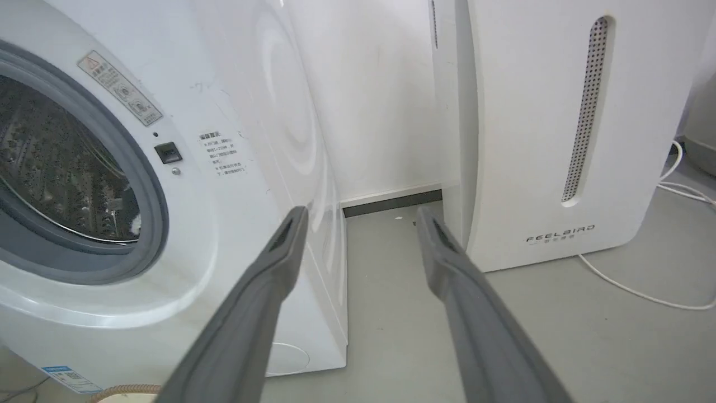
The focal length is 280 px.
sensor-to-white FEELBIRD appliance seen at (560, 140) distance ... 18 in
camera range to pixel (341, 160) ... 34 in
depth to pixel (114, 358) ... 19 in
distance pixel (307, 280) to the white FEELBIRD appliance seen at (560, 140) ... 18 in
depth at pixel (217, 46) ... 10 in
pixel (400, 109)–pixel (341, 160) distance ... 9 in
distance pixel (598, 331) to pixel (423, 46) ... 28 in
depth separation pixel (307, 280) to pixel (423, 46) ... 12 in
